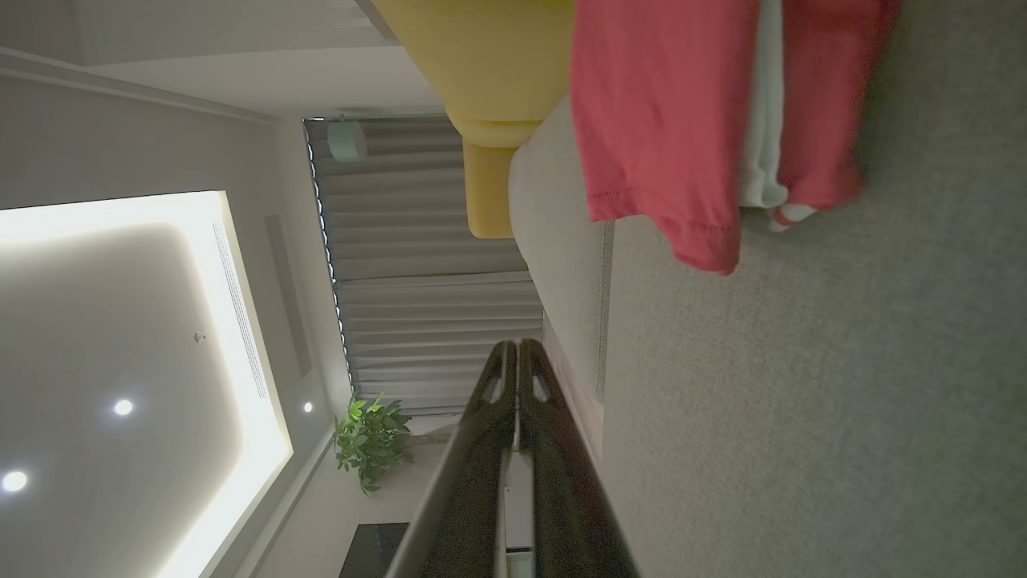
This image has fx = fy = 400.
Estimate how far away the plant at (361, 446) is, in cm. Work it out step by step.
Actual size ≈ 70.1 cm
Opposite edges: (337, 467), (402, 413)
Size in pixels = √((402 − 337)² + (467 − 413)²) = 85 px
Distance = focal length × actual size ÷ size in pixels = 400 × 70.1 ÷ 85 = 329.9 cm
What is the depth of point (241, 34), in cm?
147.9
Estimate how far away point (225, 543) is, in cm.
246.5
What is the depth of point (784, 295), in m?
0.150
